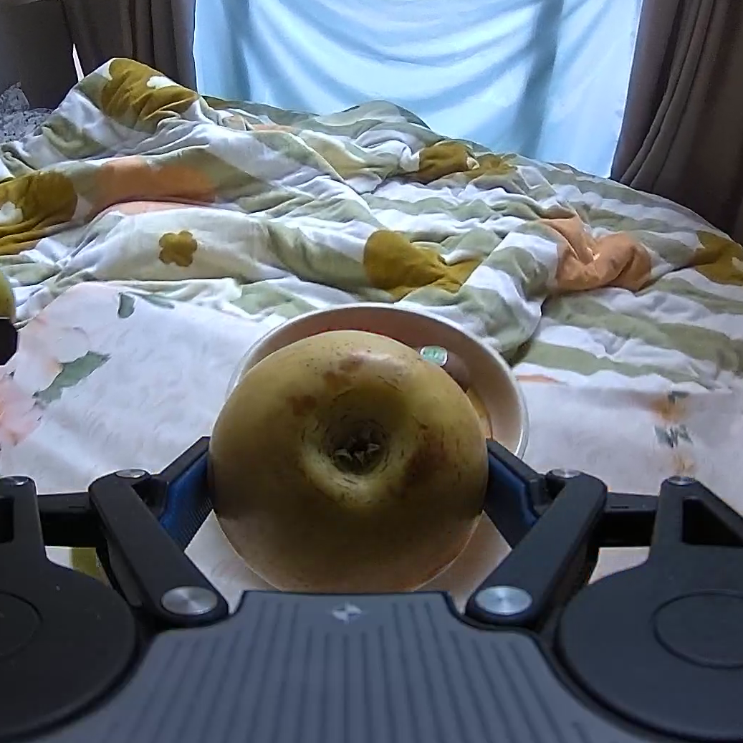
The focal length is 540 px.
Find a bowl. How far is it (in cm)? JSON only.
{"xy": [494, 381], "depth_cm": 36.0}
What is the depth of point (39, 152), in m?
0.972
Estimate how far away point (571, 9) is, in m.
1.138
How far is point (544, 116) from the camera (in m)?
1.339
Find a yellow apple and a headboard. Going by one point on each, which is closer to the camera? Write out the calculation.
Yellow apple: at (350, 456), depth ≈ 10.7 cm
Headboard: at (28, 55), depth ≈ 121.7 cm
Depths: 10.7 < 121.7
Closer: yellow apple
